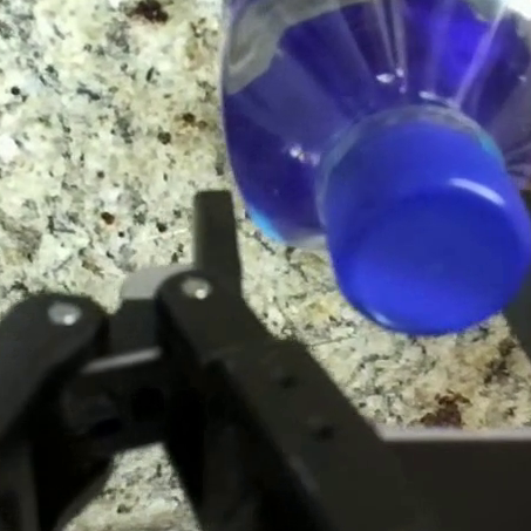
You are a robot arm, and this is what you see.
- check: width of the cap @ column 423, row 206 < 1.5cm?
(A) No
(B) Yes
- (A)
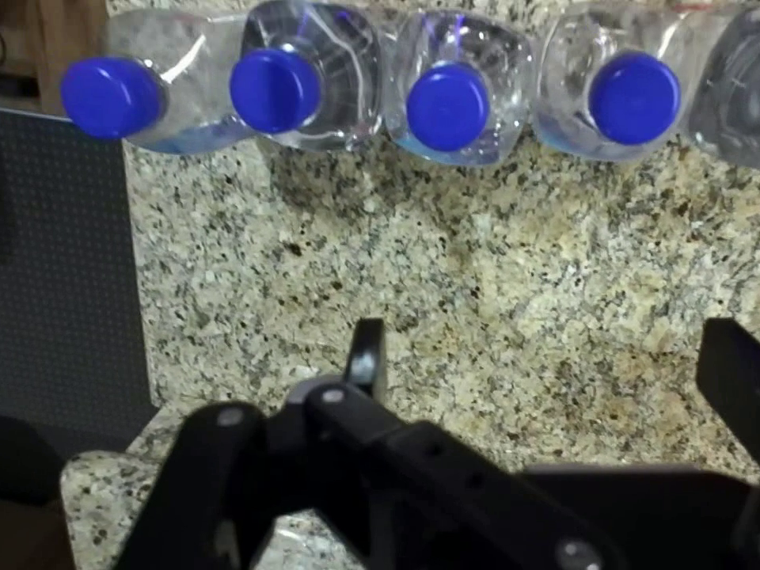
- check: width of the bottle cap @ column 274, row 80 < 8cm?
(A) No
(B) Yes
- (B)
